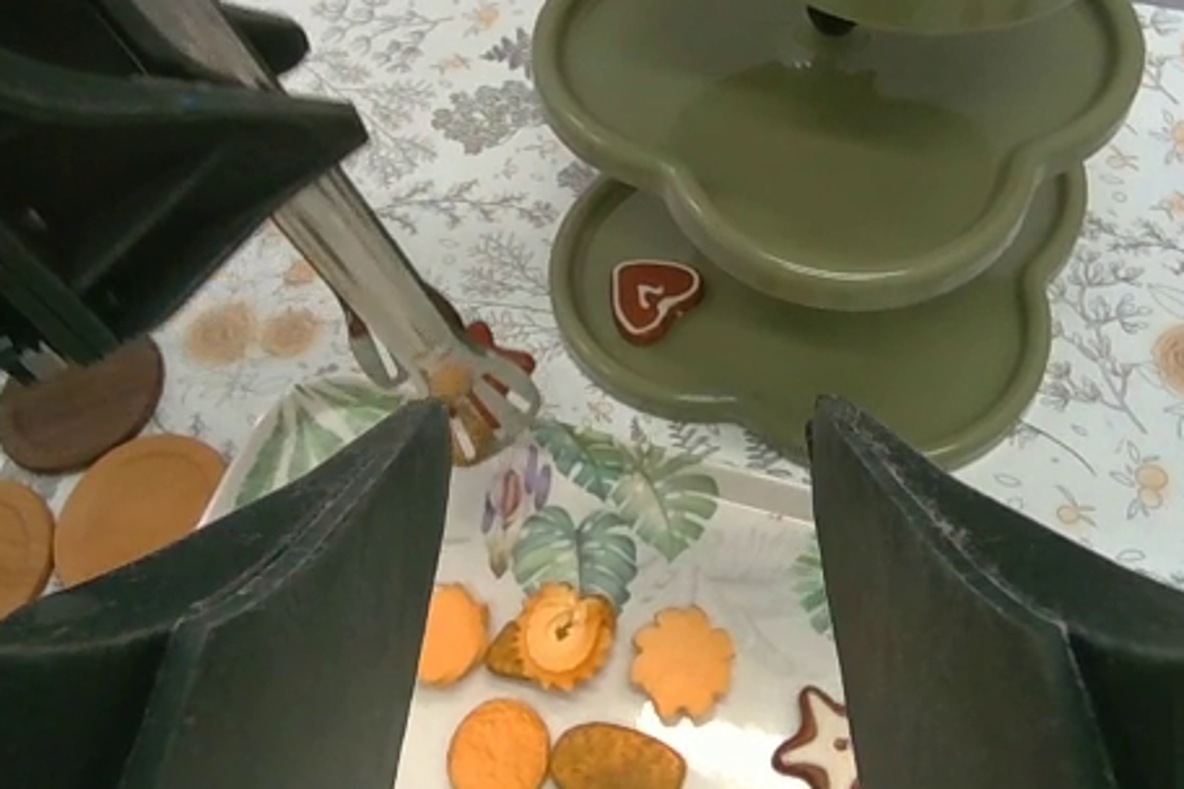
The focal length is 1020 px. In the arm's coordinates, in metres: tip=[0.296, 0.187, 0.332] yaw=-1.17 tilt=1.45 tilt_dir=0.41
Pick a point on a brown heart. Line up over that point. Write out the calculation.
Brown heart: pixel (616, 774)
Where the gripper would land: (736, 760)
Error right in the picture ≈ -0.046 m
Error up in the picture ≈ -0.006 m
Picture right, in the arm's axes = (cos(yaw), sin(yaw)) = (cos(-1.17), sin(-1.17)) = (0.390, -0.921)
Picture up, in the arm's axes = (-sin(yaw), cos(yaw)) = (0.921, 0.390)
Move = error right * picture right + error up * picture up = -0.046 * (0.390, -0.921) + (-0.006) * (0.921, 0.390) = (-0.023, 0.040) m
Goal = tip + move = (0.296, 0.187) + (-0.023, 0.040) = (0.273, 0.227) m
Distance to move = sqrt((-0.023)^2 + 0.040^2) = 0.046 m
Lined up before the move (within 0.02 m)? 0.046 >= 0.02, so no
